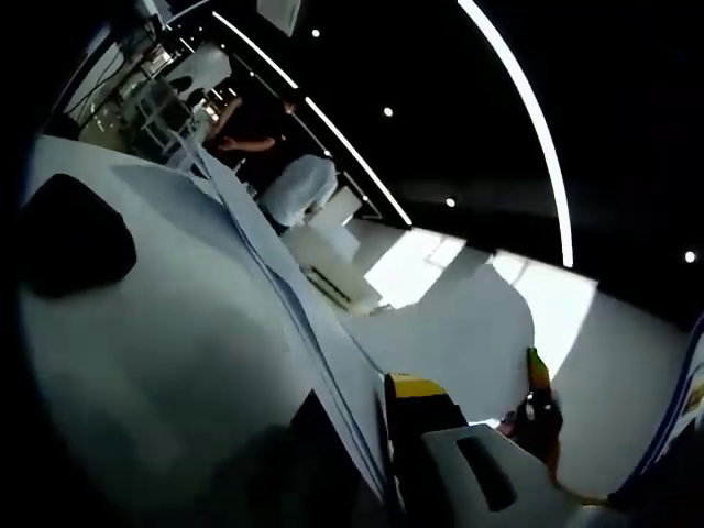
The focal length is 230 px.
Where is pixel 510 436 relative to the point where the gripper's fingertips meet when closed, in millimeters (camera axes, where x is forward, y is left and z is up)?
(48, -157, -141)

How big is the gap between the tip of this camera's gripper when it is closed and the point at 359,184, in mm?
5779

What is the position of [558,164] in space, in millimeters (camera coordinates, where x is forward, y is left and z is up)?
(1261, -1463, 797)

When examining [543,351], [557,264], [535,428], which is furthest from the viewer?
[557,264]

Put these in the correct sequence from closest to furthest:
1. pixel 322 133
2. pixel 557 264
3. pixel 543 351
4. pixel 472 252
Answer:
pixel 543 351 < pixel 557 264 < pixel 472 252 < pixel 322 133

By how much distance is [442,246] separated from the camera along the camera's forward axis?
13.357ft

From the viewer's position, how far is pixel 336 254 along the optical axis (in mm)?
852

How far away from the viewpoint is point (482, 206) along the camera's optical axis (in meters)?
3.035

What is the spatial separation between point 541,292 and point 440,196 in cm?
222.1

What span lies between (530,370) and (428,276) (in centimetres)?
370.9

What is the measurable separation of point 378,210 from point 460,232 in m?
2.546

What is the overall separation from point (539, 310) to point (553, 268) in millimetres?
647

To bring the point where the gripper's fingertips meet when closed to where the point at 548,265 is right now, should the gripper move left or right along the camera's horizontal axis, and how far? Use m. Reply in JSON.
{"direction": "right", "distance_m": 2.325}

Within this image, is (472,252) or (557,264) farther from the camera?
(472,252)

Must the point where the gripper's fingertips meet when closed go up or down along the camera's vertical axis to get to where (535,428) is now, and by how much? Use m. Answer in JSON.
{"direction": "down", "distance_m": 0.130}

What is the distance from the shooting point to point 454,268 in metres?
3.482

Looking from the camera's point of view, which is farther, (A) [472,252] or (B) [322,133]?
(B) [322,133]

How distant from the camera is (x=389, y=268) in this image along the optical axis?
4.622 metres

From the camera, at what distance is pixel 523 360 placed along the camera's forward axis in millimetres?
183

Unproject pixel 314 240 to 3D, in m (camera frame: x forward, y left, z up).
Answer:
(0.801, 0.207, 0.089)

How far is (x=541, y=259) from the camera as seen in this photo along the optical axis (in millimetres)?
2577

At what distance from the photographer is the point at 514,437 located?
0.550ft

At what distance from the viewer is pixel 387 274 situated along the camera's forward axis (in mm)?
4553

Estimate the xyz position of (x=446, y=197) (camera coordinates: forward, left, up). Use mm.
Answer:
(3556, -1198, 1112)

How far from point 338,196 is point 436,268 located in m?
3.234

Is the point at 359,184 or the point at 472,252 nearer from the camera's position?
the point at 472,252

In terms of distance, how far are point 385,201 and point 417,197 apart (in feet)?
4.276
